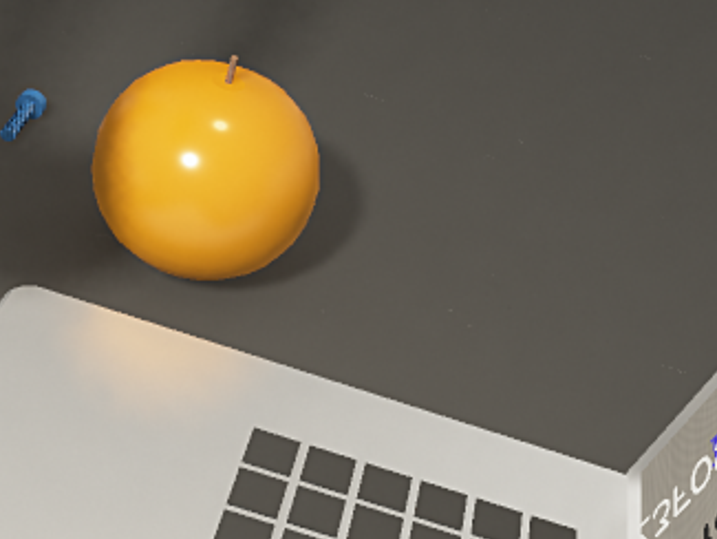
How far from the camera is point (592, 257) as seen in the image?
0.609 meters

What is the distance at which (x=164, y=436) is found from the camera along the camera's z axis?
0.436 m

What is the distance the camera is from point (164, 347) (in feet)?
1.539

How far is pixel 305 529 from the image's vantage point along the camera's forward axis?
0.421 metres

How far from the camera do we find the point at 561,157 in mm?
674

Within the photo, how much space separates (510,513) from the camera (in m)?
0.447

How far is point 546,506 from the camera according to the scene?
45.6cm

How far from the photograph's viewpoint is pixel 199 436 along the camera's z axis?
440mm
